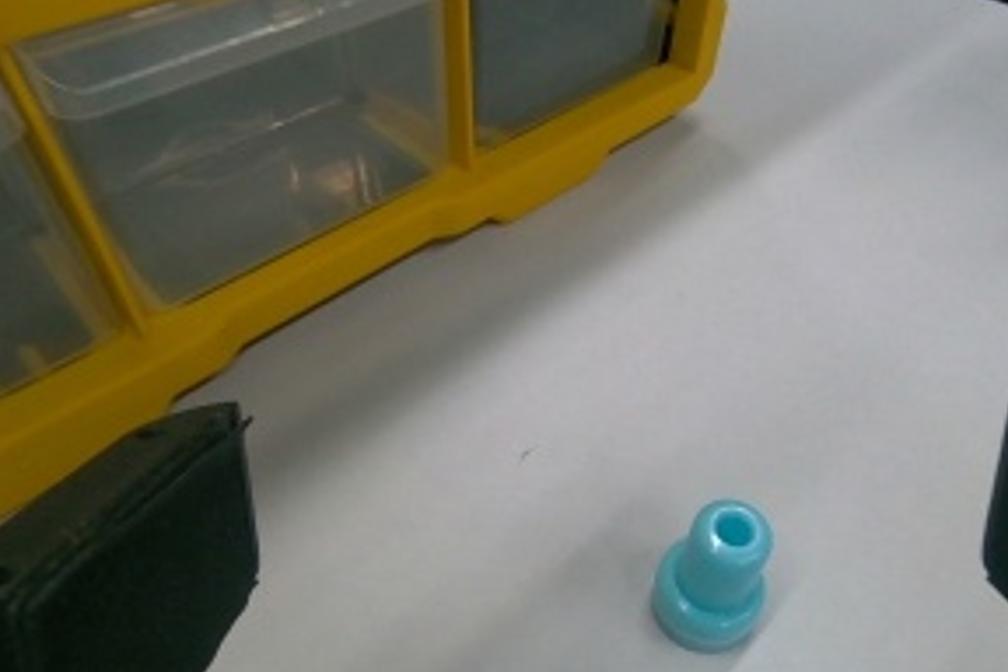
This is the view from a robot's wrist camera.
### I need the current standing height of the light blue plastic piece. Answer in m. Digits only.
0.036

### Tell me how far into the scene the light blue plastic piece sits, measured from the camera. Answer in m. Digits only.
0.172

